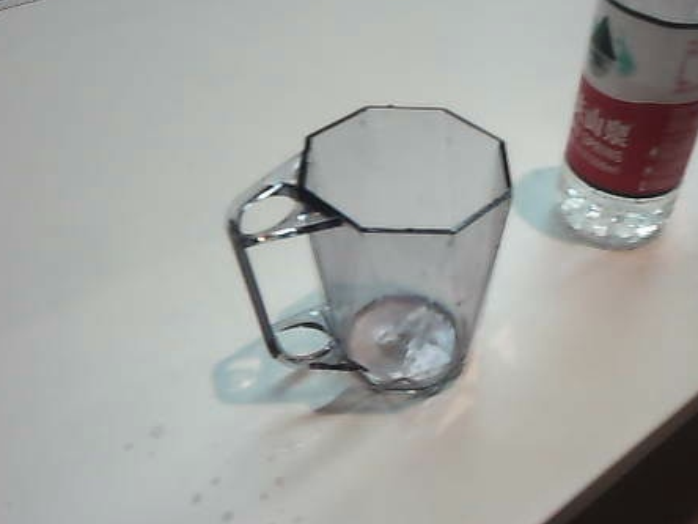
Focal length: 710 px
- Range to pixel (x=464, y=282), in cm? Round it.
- approximately 26 cm
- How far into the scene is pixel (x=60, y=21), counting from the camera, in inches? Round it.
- approximately 22 in
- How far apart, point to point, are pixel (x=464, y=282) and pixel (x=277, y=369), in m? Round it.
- approximately 0.10 m
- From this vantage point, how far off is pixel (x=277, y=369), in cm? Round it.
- approximately 32 cm
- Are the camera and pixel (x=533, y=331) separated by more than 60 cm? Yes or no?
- no
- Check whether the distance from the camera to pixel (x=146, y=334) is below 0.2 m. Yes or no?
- no
